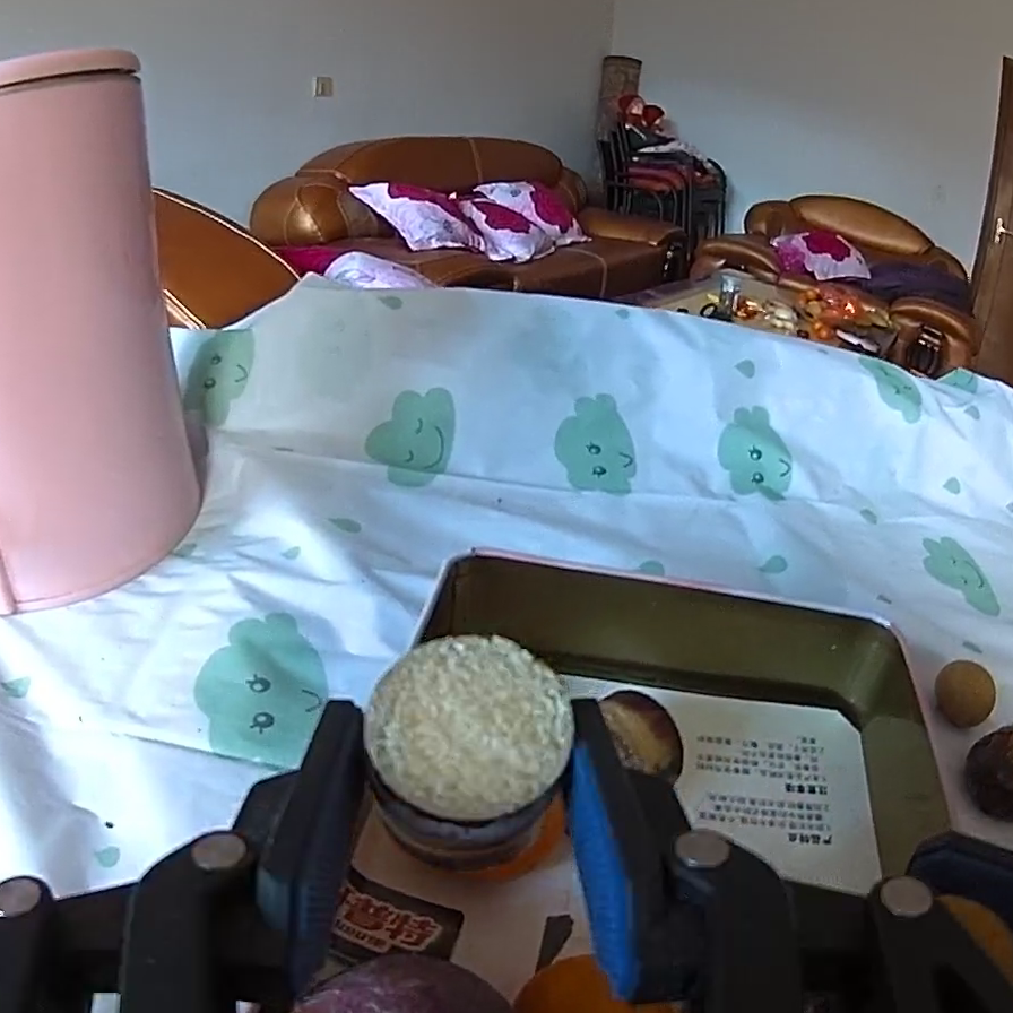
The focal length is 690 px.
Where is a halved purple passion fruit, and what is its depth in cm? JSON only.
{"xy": [467, 727], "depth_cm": 10.5}
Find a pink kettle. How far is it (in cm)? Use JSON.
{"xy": [29, 337], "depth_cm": 20.3}
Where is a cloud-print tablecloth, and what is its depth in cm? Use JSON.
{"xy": [595, 450], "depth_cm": 36.1}
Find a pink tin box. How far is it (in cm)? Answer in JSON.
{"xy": [894, 676], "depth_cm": 18.4}
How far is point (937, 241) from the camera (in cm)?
313.7
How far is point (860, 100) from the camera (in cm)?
300.2
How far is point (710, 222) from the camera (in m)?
3.757
